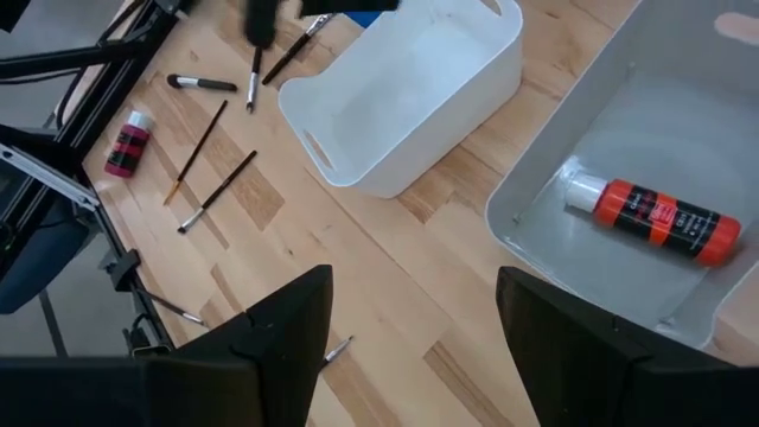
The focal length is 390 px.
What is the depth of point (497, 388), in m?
0.305
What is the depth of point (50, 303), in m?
2.121
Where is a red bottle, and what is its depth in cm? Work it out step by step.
Position in the image: (678, 225)
Endpoints: (644, 237), (659, 193)
Size in the image = √((659 − 644)² + (237 − 193)²) = 46 px
True size ≈ 3.1 cm
Depth = focal length × true size ÷ size in the image = 390 × 3.1 ÷ 46 = 26.3 cm
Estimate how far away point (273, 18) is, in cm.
23.1
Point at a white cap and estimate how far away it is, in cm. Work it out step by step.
Position in the image: (586, 185)
Endpoints: (579, 207), (590, 176)
Size in the image = √((590 − 579)² + (207 − 176)²) = 33 px
True size ≈ 2.4 cm
Depth = focal length × true size ÷ size in the image = 390 × 2.4 ÷ 33 = 28.4 cm
